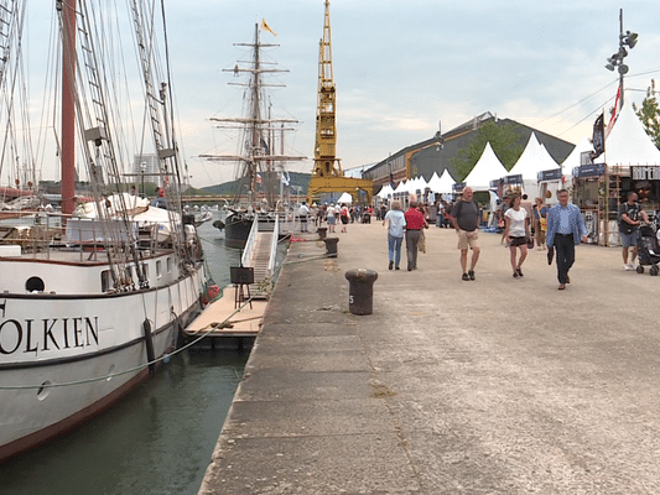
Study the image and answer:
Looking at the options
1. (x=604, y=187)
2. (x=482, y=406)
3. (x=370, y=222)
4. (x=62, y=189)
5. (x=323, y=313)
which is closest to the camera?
(x=482, y=406)

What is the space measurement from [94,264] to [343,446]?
6.14 meters

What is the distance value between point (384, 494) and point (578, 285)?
9.43 metres

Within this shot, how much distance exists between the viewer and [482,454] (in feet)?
14.4

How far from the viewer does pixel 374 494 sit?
3.86 meters

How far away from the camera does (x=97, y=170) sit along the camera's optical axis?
10480 mm

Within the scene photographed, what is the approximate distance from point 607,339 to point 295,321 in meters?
4.18

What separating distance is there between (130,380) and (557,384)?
656 cm

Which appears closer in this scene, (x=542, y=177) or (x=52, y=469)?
(x=52, y=469)

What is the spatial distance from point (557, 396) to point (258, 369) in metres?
2.96

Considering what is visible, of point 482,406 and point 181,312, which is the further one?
point 181,312

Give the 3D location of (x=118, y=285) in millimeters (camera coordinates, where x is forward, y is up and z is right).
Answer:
(9790, -547, -3065)

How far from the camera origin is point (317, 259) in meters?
21.1

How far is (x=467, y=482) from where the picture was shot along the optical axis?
3.99 metres

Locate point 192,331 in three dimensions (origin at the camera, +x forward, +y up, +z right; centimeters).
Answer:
(1298, -160, -264)

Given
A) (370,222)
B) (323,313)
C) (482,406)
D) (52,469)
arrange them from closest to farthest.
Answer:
(482,406)
(52,469)
(323,313)
(370,222)

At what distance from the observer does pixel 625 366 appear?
6.47 metres

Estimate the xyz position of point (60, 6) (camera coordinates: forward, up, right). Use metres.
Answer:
(9.68, 3.45, -3.87)

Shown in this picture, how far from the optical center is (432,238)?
29.6 meters

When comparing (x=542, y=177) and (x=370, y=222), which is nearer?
(x=542, y=177)

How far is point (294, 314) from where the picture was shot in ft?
33.9

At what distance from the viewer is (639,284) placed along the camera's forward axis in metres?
12.2

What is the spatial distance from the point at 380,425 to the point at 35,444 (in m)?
4.54
